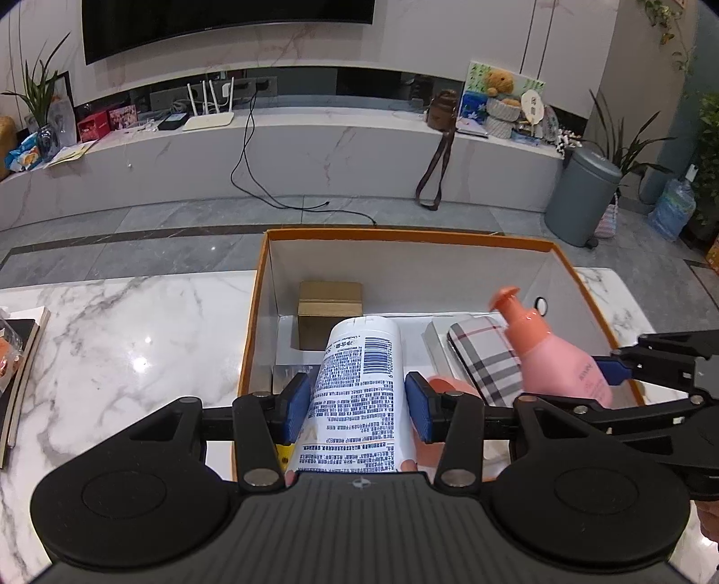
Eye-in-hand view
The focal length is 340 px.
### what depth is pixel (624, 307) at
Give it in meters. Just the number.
0.42

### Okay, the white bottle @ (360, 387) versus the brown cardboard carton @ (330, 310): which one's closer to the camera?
white bottle

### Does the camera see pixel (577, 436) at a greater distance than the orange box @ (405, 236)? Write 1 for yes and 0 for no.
0

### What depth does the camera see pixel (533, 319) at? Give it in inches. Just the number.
6

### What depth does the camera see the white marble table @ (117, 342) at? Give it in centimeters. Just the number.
31

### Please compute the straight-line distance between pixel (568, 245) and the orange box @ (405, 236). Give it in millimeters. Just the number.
1291

